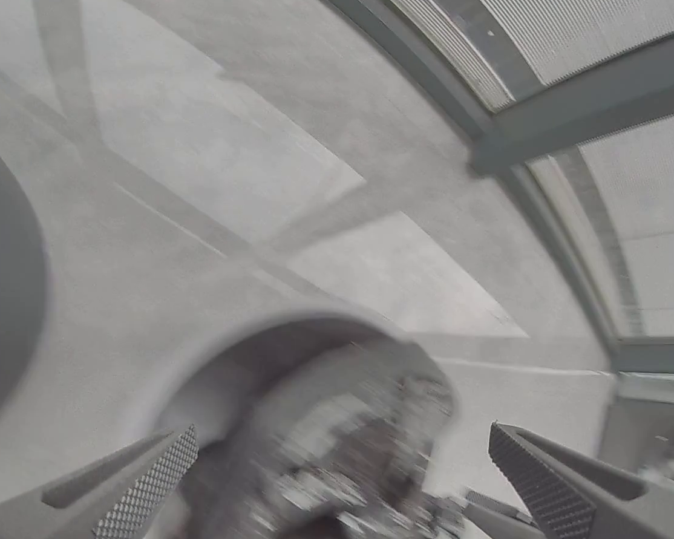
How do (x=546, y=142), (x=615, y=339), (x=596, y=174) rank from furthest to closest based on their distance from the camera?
(x=615, y=339)
(x=596, y=174)
(x=546, y=142)

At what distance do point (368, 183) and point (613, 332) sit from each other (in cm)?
156.5

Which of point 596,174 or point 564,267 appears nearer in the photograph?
point 596,174

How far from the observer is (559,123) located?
1.676 ft

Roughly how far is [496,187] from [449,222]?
25.9 cm

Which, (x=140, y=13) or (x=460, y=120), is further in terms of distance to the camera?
(x=460, y=120)

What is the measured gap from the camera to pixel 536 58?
53.2 centimetres

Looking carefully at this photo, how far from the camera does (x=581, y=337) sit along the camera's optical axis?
106.9 cm

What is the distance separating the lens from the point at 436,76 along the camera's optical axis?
621 mm

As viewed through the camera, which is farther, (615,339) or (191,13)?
(615,339)

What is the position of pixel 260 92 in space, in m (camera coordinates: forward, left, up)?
(0.442, 0.119, 0.275)

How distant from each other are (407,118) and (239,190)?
1.318 ft

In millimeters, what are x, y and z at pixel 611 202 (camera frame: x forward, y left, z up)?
(723, -799, 198)

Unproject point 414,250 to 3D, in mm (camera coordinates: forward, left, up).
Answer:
(576, -144, 36)

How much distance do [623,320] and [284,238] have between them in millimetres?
1611

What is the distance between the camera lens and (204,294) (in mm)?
375

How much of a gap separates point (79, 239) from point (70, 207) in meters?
0.041

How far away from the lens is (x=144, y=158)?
34.8 cm

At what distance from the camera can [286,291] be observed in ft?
1.427

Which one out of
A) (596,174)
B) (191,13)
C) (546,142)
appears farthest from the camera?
(596,174)

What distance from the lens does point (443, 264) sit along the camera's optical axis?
0.619 meters

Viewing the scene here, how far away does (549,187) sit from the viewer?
811mm

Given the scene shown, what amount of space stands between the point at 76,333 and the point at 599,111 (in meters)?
0.878
